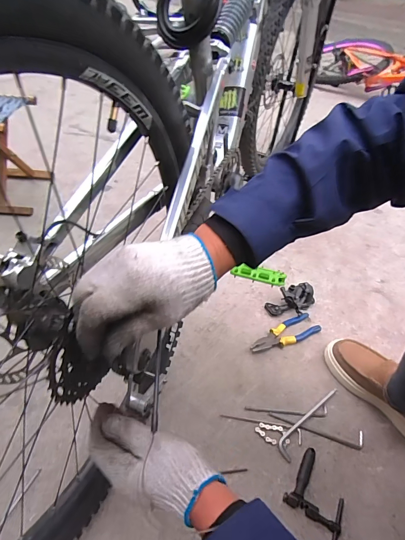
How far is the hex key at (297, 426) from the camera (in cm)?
66.4
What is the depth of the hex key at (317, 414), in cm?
68.9
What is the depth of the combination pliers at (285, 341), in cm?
82.0
